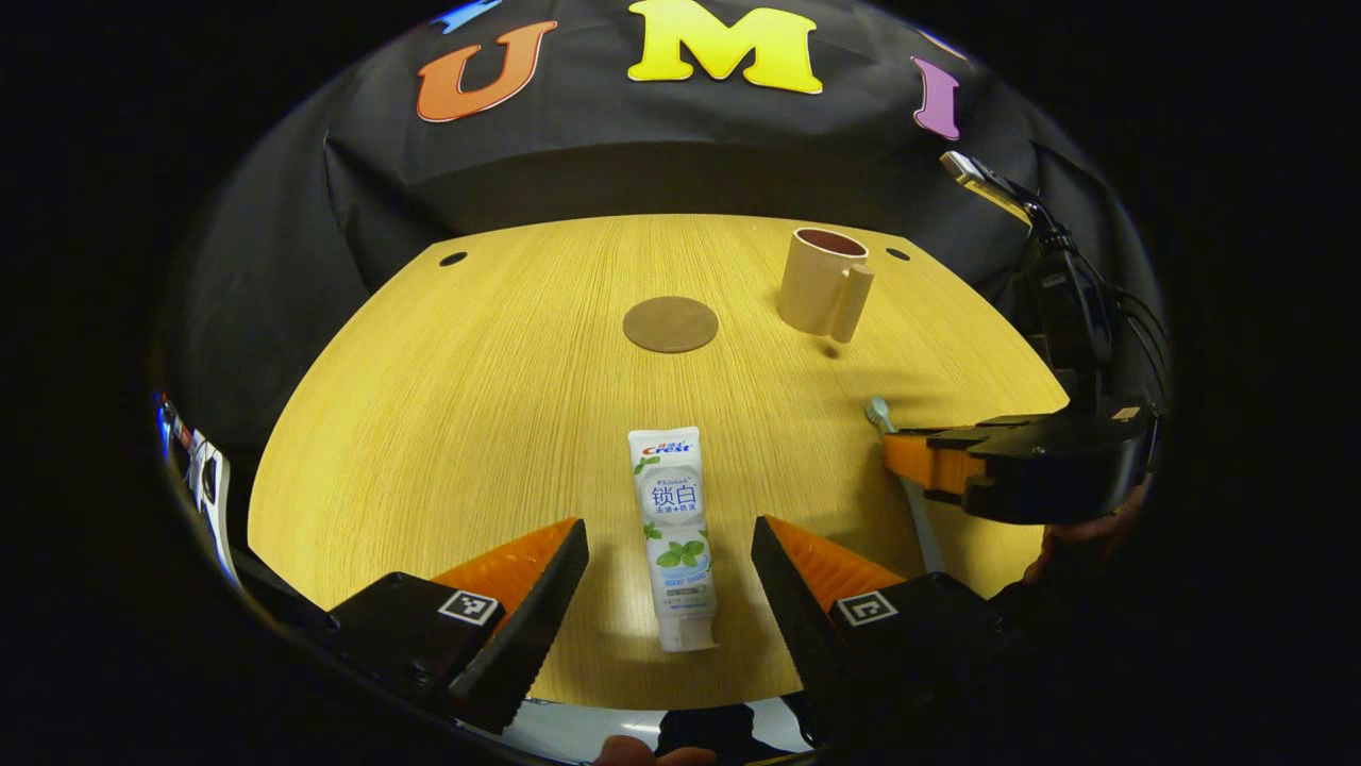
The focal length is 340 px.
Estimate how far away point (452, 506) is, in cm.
17.5
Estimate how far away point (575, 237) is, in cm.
46.4
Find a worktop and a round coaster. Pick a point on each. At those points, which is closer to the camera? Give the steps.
Worktop: pixel (447, 426), depth: about 21.8 cm
Round coaster: pixel (670, 323), depth: about 30.4 cm
Depths: 21.8 < 30.4
Closer: worktop
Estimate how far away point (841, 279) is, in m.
0.250
